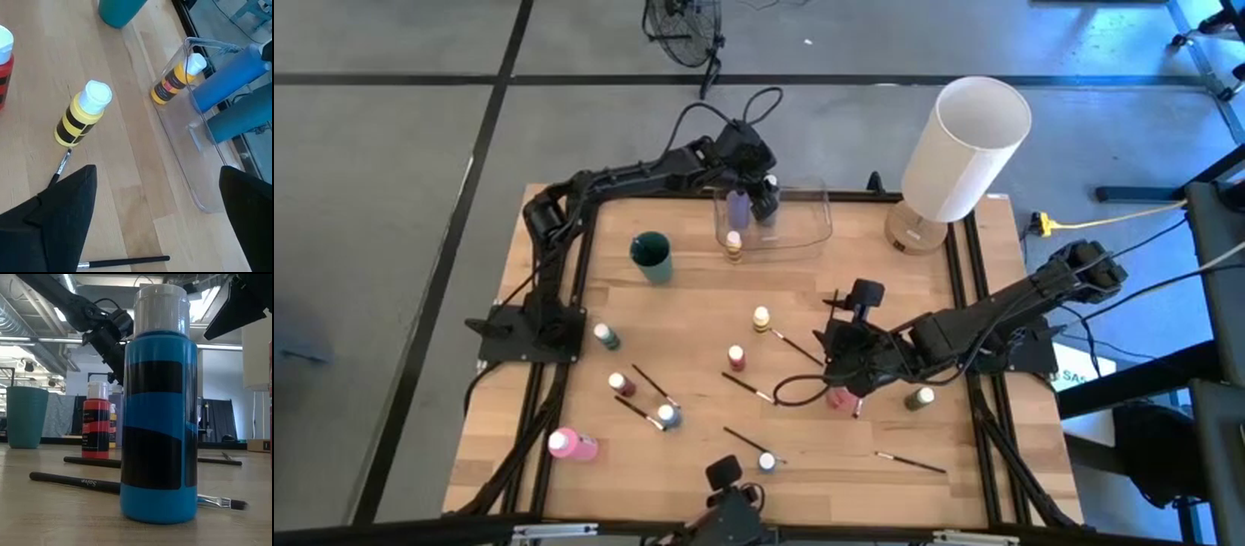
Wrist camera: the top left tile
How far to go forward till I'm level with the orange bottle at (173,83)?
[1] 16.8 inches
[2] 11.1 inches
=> [2]
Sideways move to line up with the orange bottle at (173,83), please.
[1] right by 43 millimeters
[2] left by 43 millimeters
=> [1]
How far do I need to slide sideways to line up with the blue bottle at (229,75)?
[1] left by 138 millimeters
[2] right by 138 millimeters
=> [2]
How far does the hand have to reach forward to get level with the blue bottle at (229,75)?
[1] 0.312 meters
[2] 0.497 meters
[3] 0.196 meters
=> [1]
